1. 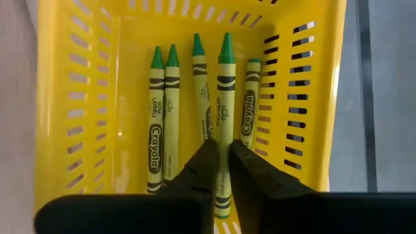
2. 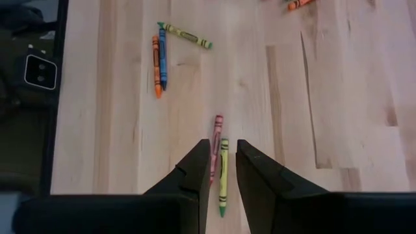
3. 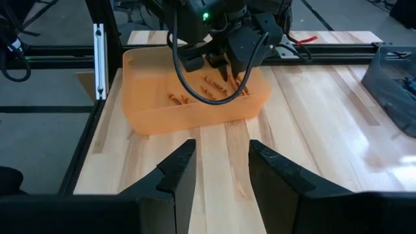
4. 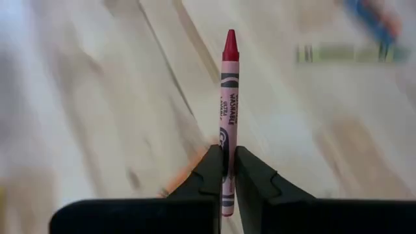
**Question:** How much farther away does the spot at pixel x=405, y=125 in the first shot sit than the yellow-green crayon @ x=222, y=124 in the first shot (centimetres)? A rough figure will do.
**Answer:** about 52 centimetres

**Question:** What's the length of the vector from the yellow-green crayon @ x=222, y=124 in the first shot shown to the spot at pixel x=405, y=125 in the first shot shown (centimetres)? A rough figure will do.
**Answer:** about 78 centimetres

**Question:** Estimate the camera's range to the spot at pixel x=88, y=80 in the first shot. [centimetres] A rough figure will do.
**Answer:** about 9 centimetres

